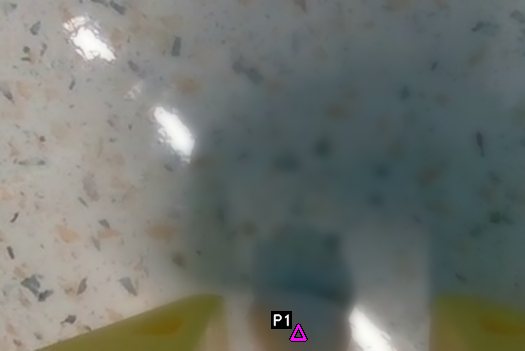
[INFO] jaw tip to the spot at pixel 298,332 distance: 0.5 cm
